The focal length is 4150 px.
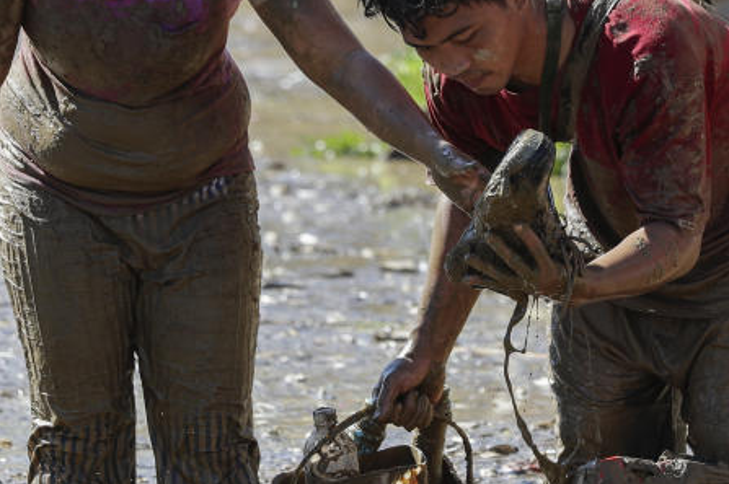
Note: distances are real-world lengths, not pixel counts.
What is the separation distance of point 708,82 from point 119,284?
1324mm

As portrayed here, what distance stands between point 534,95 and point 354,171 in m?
10.3

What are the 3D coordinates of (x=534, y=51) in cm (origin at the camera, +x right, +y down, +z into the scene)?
(31, -35, 756)

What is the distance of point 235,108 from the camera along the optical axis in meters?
8.28

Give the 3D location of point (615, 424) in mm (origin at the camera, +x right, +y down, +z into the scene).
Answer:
(510, 371, 8433)

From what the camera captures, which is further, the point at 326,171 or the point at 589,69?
the point at 326,171

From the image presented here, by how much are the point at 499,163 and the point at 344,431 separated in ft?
4.48

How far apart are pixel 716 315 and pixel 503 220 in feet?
3.01

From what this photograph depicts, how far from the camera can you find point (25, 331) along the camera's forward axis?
27.5 ft

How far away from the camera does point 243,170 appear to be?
8.35m

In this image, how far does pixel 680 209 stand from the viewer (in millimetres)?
7377

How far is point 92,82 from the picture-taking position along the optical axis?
7.96 metres

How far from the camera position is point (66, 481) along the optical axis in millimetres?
8385

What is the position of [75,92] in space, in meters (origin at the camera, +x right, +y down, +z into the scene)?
(-0.56, -0.29, 8.01)

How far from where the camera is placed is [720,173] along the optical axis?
7.90 metres

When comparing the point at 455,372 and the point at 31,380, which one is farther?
the point at 455,372

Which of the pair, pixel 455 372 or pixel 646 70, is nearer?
pixel 646 70

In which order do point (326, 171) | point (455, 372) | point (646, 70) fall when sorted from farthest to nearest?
1. point (326, 171)
2. point (455, 372)
3. point (646, 70)

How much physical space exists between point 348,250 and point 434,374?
696 cm

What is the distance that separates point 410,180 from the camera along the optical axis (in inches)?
704

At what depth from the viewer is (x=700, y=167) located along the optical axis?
741 centimetres

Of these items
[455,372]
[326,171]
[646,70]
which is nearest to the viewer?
[646,70]

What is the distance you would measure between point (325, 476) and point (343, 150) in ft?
33.2
